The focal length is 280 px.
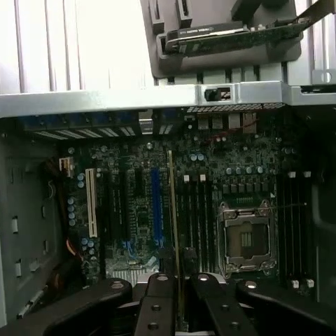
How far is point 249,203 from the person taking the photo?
36.5 centimetres

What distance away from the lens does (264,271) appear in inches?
14.43

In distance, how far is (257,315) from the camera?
0.310 feet

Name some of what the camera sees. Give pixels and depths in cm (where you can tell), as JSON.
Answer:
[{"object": "ram", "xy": [172, 210]}, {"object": "CPU socket", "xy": [246, 239], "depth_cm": 36.3}]

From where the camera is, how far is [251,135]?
1.197 ft

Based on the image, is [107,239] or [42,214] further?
[107,239]

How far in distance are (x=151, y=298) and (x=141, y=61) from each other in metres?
0.339

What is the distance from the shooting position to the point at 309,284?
35.3cm

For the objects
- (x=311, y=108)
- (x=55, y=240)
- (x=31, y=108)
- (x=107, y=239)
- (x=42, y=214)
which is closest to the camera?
(x=31, y=108)

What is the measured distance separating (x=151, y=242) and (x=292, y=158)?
218 millimetres

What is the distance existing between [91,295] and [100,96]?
0.151m

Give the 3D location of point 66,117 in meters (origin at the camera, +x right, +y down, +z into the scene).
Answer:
(-0.088, -0.044, 0.239)

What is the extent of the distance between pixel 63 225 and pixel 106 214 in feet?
0.180

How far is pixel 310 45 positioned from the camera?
38.8cm

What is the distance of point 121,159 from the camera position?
356mm

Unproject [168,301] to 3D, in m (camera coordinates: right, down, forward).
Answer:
(0.000, 0.043, 0.088)

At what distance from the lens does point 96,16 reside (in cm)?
36.7
